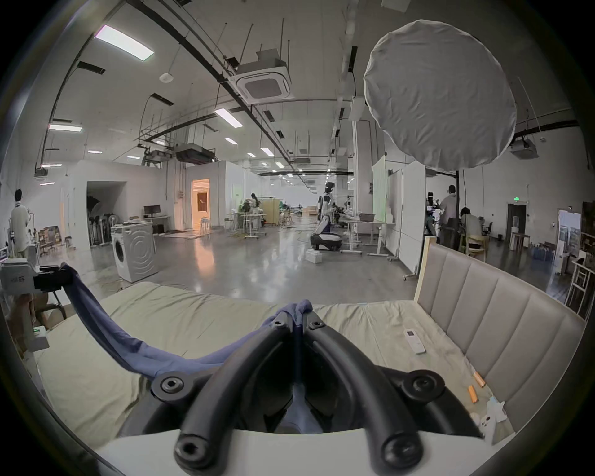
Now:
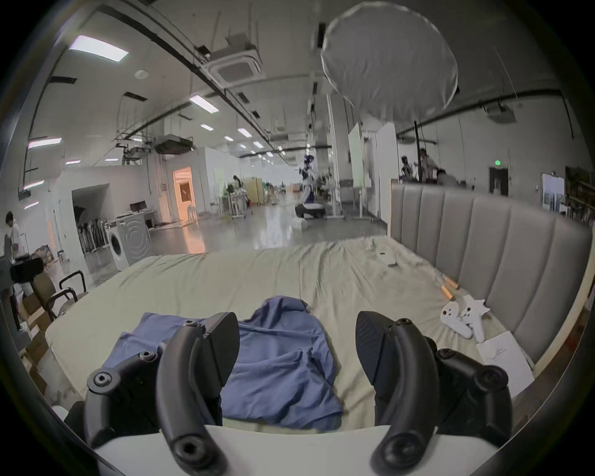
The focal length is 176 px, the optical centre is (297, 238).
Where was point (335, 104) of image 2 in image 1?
[361, 132]
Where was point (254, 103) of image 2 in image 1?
[279, 123]
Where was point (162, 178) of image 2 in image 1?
[179, 186]
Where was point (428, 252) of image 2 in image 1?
[462, 336]
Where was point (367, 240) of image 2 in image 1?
[392, 306]
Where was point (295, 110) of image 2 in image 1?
[319, 134]
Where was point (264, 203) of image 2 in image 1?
[279, 224]
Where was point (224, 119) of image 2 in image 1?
[248, 135]
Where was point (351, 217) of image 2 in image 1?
[368, 253]
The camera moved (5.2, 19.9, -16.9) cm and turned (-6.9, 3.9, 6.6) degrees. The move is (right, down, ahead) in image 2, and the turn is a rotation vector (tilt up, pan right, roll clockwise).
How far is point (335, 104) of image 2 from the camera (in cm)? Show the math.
In image 1: (361, 132)
Lens distortion: too large to triangulate
Depth ~ 490.2 cm
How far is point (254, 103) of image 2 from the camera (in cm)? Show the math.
In image 1: (279, 123)
Lens distortion: too large to triangulate
Depth ~ 626.1 cm
